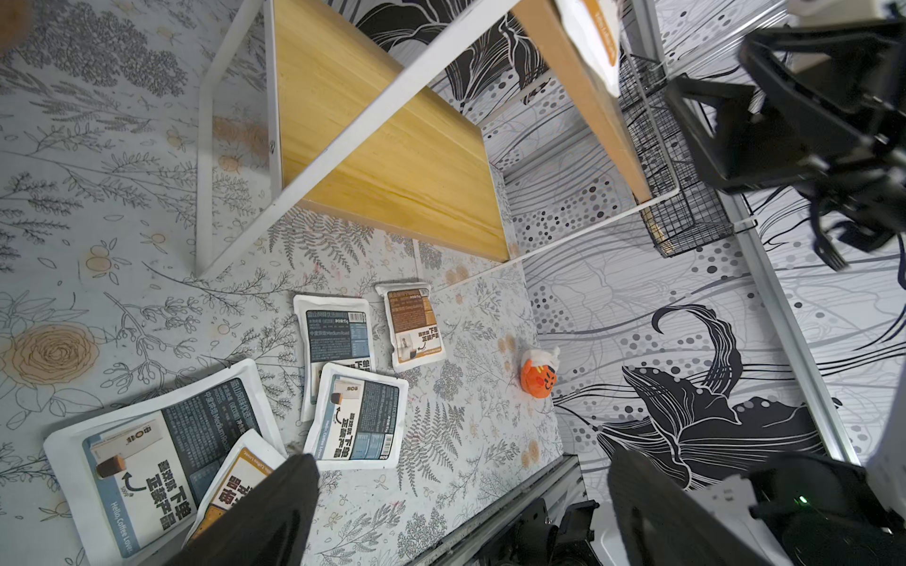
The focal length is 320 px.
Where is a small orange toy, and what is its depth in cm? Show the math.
Position in the image: (539, 360)
Endpoints: (521, 370), (555, 373)
Size in the image = √((555 − 521)² + (373 − 370)²) = 34 px
Actual size ≈ 7.0 cm
Depth = focal length × actual size ÷ size in the image = 320 × 7.0 ÷ 34 = 65.9 cm
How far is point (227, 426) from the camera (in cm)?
26.8
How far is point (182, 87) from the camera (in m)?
0.33
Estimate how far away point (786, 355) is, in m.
0.55
